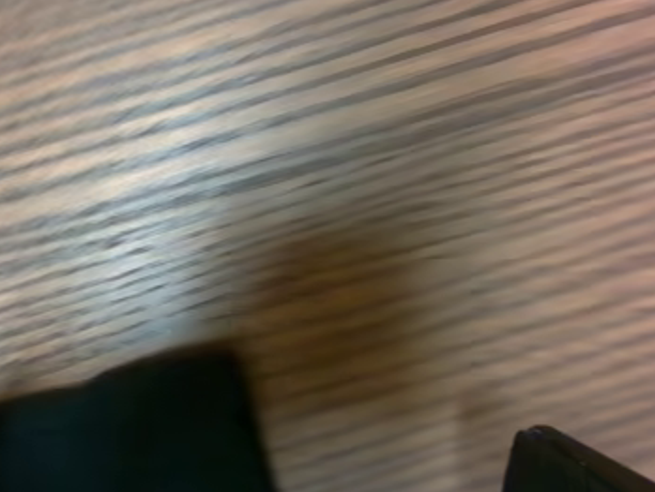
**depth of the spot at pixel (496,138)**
12.9 centimeters from the camera.

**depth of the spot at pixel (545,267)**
13.0 centimeters from the camera.

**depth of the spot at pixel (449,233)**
12.7 centimeters from the camera.

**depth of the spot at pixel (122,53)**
11.9 centimeters from the camera.

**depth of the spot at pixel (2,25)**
11.6 centimeters from the camera.

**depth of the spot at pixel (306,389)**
12.4 centimeters from the camera.

